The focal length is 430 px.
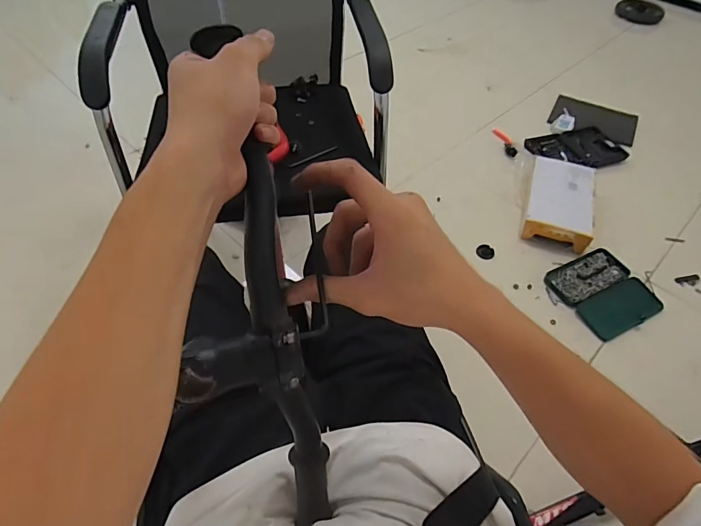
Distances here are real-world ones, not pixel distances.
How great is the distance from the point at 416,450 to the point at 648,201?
1.613 metres

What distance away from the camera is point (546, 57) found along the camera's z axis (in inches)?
82.62

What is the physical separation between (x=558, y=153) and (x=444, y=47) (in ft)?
2.875

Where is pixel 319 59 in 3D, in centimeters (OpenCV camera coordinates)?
(-7.6, -50.7, 107.0)

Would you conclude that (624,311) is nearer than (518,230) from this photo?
Yes

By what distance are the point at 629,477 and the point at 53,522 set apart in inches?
13.21

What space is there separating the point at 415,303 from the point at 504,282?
1.095 meters

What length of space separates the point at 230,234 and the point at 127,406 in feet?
3.915

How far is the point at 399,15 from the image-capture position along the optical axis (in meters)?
2.358

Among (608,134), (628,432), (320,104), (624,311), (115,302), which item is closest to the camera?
(115,302)

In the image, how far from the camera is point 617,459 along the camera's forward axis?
0.292 m

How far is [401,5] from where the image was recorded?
7.937 feet

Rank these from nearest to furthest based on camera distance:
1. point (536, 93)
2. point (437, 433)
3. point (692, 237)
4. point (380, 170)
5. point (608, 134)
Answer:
point (437, 433)
point (380, 170)
point (692, 237)
point (608, 134)
point (536, 93)

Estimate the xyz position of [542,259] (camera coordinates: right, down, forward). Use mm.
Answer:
(581, -9, 1304)

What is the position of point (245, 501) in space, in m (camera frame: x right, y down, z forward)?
(-0.090, 0.205, 0.370)

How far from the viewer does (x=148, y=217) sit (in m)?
0.221

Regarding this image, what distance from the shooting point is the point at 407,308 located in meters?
0.276

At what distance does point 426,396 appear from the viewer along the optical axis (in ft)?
1.582

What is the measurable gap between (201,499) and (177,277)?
0.249 metres

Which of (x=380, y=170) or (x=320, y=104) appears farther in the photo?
(x=320, y=104)

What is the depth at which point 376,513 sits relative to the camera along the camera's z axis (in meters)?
0.342

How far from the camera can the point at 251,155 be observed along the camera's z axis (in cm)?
29.5

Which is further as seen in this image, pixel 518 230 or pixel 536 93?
pixel 536 93
